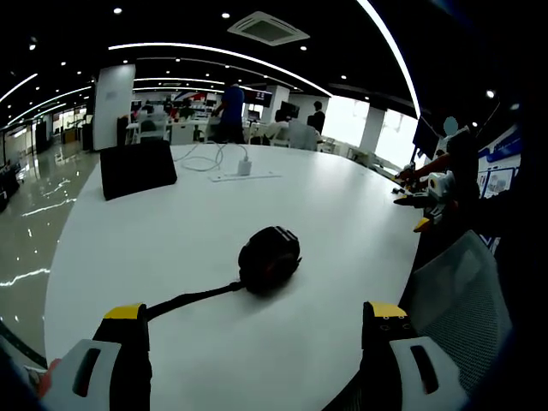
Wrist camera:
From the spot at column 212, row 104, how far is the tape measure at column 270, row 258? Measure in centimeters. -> 667.4 cm
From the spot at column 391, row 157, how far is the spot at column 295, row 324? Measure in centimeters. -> 554.6 cm
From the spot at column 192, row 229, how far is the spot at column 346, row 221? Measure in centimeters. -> 41.2 cm
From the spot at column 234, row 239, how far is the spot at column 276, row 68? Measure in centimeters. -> 524.2 cm
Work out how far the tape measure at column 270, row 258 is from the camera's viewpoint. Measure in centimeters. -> 21.4 cm
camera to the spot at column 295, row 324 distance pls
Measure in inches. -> 8.3 in
